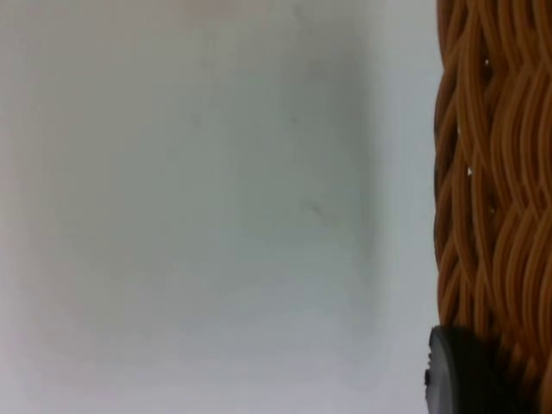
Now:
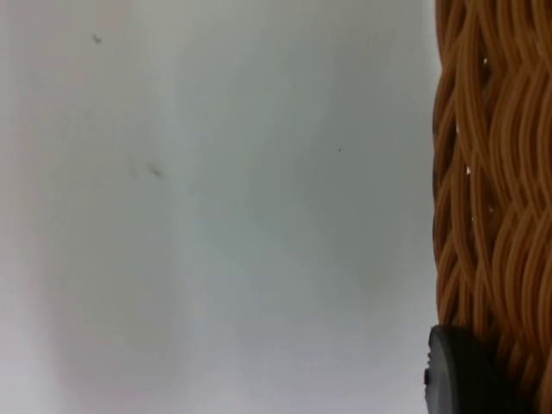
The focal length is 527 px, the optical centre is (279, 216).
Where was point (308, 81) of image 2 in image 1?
[405, 157]
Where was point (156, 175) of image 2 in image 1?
[303, 213]
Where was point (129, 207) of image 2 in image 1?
[285, 233]
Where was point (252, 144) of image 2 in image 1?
[365, 198]
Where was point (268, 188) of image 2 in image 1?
[373, 230]
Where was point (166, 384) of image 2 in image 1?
[297, 360]
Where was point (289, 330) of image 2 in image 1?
[380, 335]
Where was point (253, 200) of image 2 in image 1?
[362, 237]
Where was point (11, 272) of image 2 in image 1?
[214, 268]
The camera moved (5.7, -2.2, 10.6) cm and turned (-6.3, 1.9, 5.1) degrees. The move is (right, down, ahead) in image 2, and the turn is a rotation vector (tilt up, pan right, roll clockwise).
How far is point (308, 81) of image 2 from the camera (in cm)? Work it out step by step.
Match in image 1: (405, 157)
Lens distortion: small
With the camera's turn undone = (405, 157) rotated by (6.3, -1.9, -5.1) degrees = (381, 88)
Shift in x = 381 - 308 = 73 px
Pixels from centre = 381 - 279 = 102 px
Depth = (focal length * move right - pixels from centre * move ahead) / shift = (527 * 5.7 - 102 * 10.6) / 73 = (3003.9 - 1081.2) / 73 = 1922.7 / 73 = 26.3 cm
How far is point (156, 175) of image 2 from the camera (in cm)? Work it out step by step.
Match in image 1: (303, 213)
Lens distortion: small
With the camera's turn undone = (303, 213) rotated by (6.3, -1.9, -5.1) degrees = (283, 154)
Shift in x = 283 - 156 = 127 px
Pixels from centre = 283 - 279 = 4 px
Depth = (focal length * move right - pixels from centre * move ahead) / shift = (527 * 5.7 - 4 * 10.6) / 127 = (3003.9 - 42.4) / 127 = 2961.5 / 127 = 23.3 cm
